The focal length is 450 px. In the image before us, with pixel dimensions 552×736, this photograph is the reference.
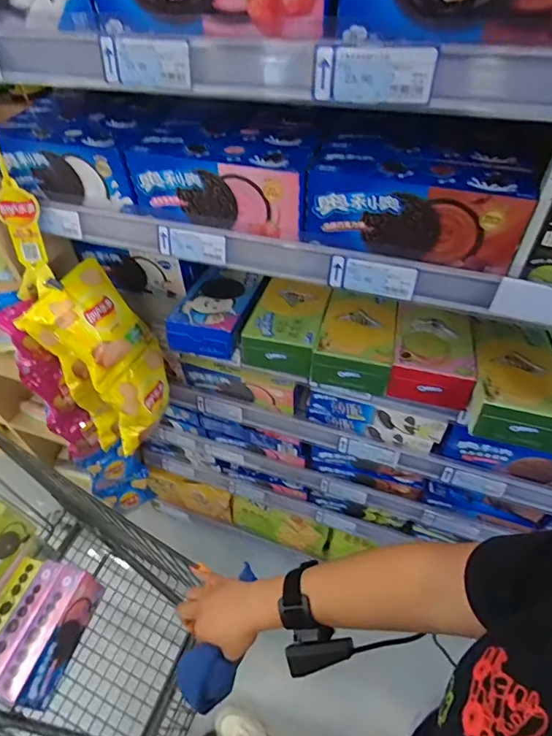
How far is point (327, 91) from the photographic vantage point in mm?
369

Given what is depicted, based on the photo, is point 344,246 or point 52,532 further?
point 52,532

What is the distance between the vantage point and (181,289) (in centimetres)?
75.4

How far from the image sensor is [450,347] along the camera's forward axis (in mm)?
590

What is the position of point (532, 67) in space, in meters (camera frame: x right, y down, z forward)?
(0.180, -0.211, 0.318)

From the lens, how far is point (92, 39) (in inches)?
16.06

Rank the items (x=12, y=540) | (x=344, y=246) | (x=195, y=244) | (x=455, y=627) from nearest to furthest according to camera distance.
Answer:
(x=455, y=627)
(x=344, y=246)
(x=195, y=244)
(x=12, y=540)

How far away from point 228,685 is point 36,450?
998mm

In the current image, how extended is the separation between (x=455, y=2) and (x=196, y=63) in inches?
8.40

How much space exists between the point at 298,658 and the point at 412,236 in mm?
461

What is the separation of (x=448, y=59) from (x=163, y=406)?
59.0cm

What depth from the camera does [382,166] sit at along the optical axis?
0.449 meters

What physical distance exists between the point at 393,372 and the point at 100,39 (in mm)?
467

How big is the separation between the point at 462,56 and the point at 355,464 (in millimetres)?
690

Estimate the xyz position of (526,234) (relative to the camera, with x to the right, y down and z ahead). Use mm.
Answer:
(231, -124, 426)

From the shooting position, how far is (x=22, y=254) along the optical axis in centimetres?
62.4

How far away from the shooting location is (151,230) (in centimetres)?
56.6

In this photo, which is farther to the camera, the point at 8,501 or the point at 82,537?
the point at 82,537

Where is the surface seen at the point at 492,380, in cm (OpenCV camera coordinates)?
(24.8, 1.4, 53.5)

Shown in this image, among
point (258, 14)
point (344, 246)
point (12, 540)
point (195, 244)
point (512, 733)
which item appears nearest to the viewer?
point (512, 733)

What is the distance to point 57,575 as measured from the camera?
887 mm

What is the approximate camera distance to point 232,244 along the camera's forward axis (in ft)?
1.759

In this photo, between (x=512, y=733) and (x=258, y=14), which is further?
(x=258, y=14)
